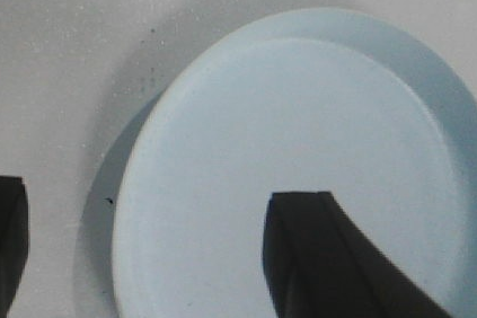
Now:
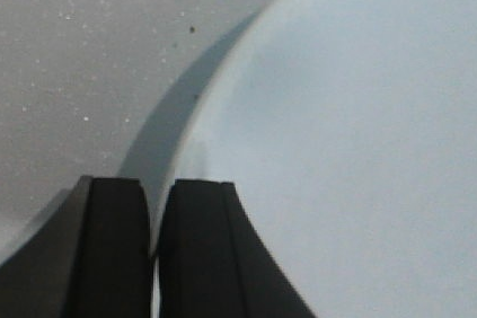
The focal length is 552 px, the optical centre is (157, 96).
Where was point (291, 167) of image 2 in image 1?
[205, 120]
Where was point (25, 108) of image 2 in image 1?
[56, 62]
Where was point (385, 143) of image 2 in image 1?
[262, 113]
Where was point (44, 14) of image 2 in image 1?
[72, 12]
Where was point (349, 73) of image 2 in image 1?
[241, 68]
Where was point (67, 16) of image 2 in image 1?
[84, 15]
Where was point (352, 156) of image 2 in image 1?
[242, 118]
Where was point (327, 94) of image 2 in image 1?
[228, 79]
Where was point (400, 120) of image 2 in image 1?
[272, 100]
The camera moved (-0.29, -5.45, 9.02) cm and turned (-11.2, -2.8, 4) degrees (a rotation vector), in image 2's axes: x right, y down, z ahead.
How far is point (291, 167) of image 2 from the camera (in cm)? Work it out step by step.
Match in image 1: (205, 120)
Lens distortion: small
With the camera's turn undone = (205, 120) rotated by (11.2, 2.8, -4) degrees = (231, 7)
Disparity in y = 7 - 167 = -160 px
Pixels from centre = 7 - 96 = -89 px
Depth = (focal length * move down - pixels from centre * move ahead) / disparity = (552 * (-5.45) - (-89) * 9.02) / (-160) = (-3008.4 - (-802.78)) / (-160) = -2205.62 / (-160) = 13.8 cm
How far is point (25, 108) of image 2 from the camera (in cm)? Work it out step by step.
Match in image 1: (56, 62)
Lens distortion: small
With the camera's turn undone = (56, 62) rotated by (11.2, 2.8, -4) degrees = (75, -42)
Disparity in y = -42 - 108 = -150 px
Pixels from centre = -42 - 96 = -138 px
Depth = (focal length * move down - pixels from centre * move ahead) / disparity = (552 * (-5.45) - (-138) * 9.02) / (-150) = (-3008.4 - (-1244.76)) / (-150) = -1763.64 / (-150) = 11.8 cm
